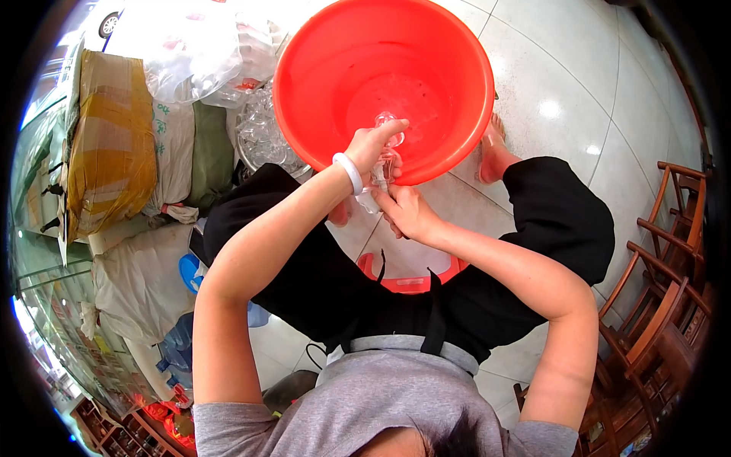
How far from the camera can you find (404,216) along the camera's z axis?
0.975 ft

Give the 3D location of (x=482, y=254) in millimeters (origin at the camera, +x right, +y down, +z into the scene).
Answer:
(140, 30, 250)

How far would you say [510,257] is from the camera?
0.756 feet

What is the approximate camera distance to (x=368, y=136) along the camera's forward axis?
28.1 centimetres

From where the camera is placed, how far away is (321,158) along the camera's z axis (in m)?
0.38

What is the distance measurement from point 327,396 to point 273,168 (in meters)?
0.42

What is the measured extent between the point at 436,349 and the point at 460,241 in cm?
16.7

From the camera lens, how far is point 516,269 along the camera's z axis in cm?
22.3

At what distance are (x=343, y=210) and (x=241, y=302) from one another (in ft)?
1.42

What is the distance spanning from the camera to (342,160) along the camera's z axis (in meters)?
0.28

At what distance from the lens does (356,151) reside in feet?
0.91

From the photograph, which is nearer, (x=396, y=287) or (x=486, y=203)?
(x=396, y=287)

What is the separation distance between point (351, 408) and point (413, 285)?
38.1 cm

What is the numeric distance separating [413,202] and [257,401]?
0.30m

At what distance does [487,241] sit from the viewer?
25.3cm

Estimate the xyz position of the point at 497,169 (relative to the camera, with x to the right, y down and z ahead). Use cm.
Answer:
(31.9, -14.1, 47.9)

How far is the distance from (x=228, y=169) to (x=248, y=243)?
610 millimetres

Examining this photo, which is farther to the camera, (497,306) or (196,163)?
(196,163)

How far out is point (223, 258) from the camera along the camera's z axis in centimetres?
22.8

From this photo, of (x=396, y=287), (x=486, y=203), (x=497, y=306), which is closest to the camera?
(x=497, y=306)

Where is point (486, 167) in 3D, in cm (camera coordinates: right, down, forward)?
(31.4, -15.7, 52.4)

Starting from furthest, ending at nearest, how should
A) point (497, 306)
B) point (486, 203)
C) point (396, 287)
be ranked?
point (486, 203)
point (396, 287)
point (497, 306)
